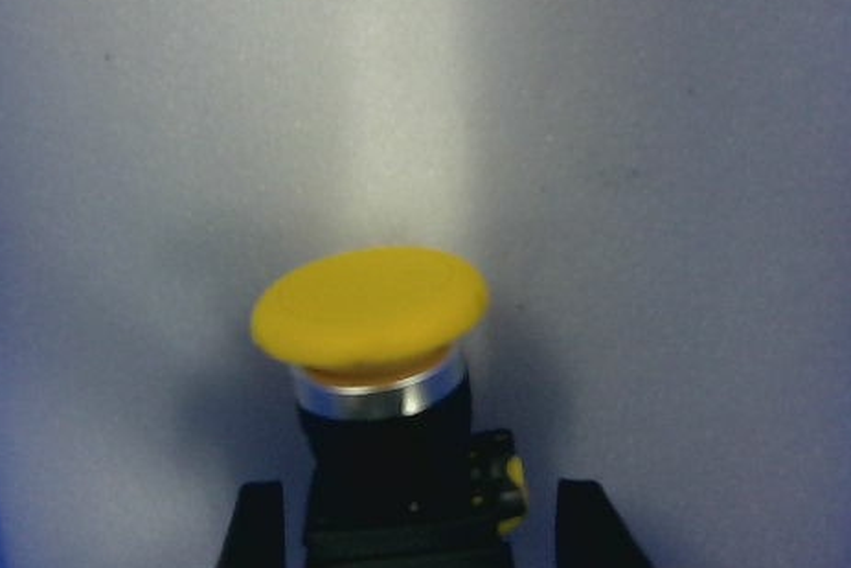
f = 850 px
How far is the yellow-capped button near (383, 306) displaced sideways from the gripper fingers? In centimeters, please. -> left: 0.7
Tool frame: the yellow-capped button near (383, 306)'s up/down offset from the tool axis? In centimeters, please. -> up: 4.6
please estimate depth for the yellow-capped button near (383, 306)
In centimeters, please. Digits only. -> 13.9
